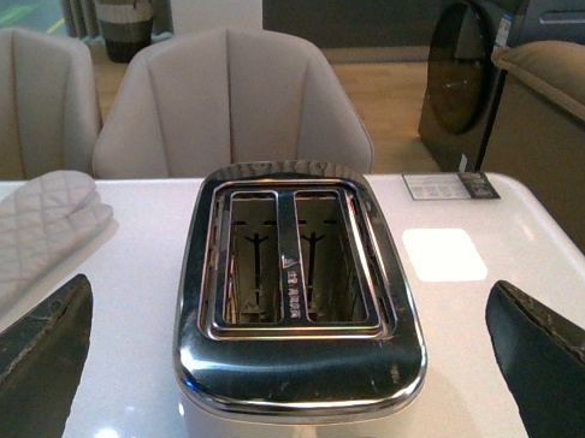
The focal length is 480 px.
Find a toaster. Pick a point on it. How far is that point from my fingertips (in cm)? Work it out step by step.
Where the fingertips would meet: at (286, 294), depth ≈ 10.0 cm
Toaster: at (301, 361), depth ≈ 27.2 cm
Forward = object depth - fingertip depth = 27.2 - 10.0 = 17.2 cm
Right of the fingertips ≈ 2.2 cm
Down from the fingertips ≈ 7.7 cm
Distance = √(forward² + right² + down²) = √(17.2² + 2.2² + 7.7²) = 19.0 cm
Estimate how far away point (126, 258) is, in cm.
62.7
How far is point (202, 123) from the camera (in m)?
0.919
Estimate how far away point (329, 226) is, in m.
0.425
